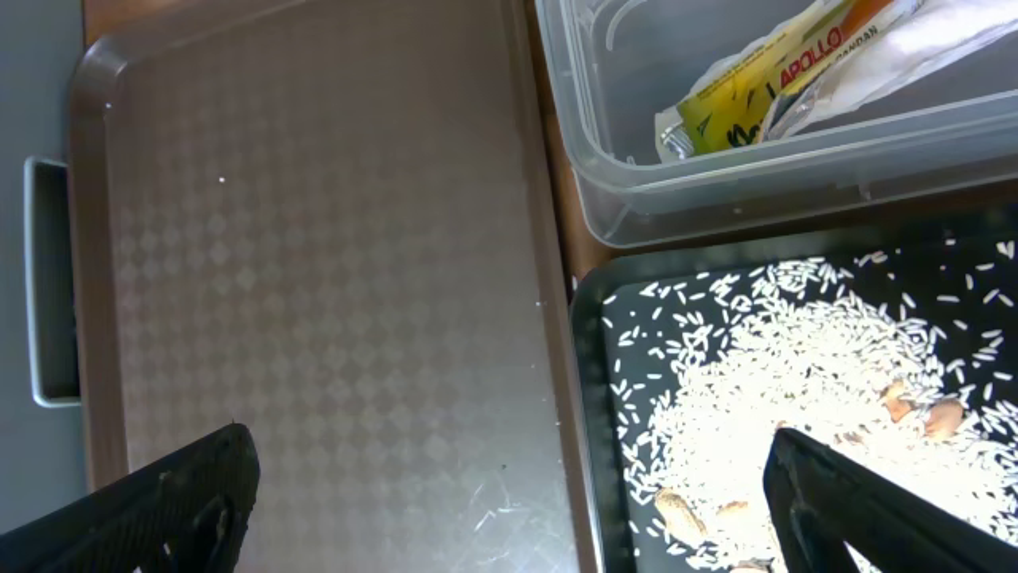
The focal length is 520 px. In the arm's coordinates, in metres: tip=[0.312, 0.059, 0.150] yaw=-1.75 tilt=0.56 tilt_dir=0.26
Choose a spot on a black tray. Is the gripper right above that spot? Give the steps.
Black tray: pixel (980, 228)
Where the gripper would land: (590, 383)
Error right in the picture ≈ 0.159 m
Error up in the picture ≈ 0.067 m
Picture right, in the arm's axes = (cos(yaw), sin(yaw)) = (cos(-1.75), sin(-1.75)) = (-0.178, -0.984)
Picture up, in the arm's axes = (-sin(yaw), cos(yaw)) = (0.984, -0.178)
Move = error right × picture right + error up × picture up = 0.159 × (-0.178, -0.984) + 0.067 × (0.984, -0.178) = (0.038, -0.168) m
Target = tip + move = (0.312, 0.059) + (0.038, -0.168) = (0.350, -0.109) m
Length of the move = √(0.038² + (-0.168)²) = 0.172 m
Lined up (within 0.02 m)? 0.172 ≥ 0.02, so no
